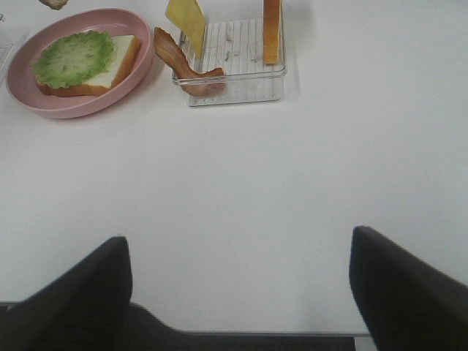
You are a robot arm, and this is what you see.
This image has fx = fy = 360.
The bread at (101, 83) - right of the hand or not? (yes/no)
No
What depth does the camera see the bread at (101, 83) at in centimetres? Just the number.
47.1
